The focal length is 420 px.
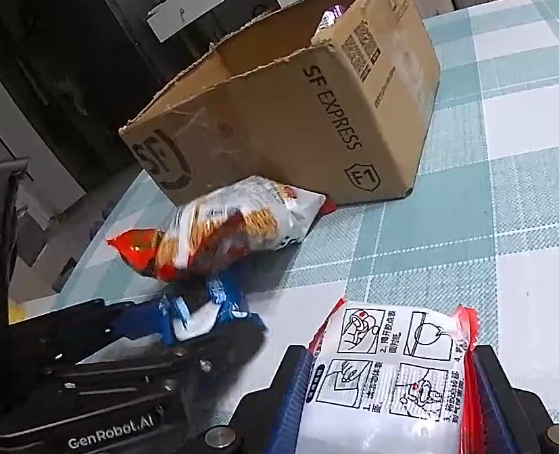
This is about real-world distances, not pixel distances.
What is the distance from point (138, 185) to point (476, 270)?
459 mm

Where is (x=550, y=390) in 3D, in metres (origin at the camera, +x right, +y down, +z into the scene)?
(0.086, 0.054, 0.106)

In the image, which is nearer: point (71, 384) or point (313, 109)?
point (71, 384)

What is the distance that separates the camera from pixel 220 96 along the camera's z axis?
214mm

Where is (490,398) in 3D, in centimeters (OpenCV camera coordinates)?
(4.6, 3.9, 7.9)

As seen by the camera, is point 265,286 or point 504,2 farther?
point 504,2

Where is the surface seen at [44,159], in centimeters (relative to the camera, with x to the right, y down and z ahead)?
(-173.8, -50.1, 263.8)

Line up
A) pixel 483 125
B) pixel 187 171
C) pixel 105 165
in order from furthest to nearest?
pixel 105 165 → pixel 187 171 → pixel 483 125

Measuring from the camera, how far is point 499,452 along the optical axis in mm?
68

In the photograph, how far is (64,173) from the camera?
2.689m

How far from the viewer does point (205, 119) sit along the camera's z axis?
0.233 meters

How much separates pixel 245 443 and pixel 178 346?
9.6 cm

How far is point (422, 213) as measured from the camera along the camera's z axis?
20.2 centimetres

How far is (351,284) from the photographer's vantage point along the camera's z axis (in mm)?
195

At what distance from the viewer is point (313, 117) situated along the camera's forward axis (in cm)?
19.9

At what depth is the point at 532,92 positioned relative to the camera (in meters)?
0.227

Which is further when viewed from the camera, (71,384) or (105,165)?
(105,165)

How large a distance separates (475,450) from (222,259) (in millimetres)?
148

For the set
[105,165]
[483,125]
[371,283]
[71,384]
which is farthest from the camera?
[105,165]

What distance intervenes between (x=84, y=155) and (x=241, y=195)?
8.797 feet

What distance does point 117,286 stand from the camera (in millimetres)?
335

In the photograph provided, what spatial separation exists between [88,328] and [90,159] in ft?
8.658

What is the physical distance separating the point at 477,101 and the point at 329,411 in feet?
0.771
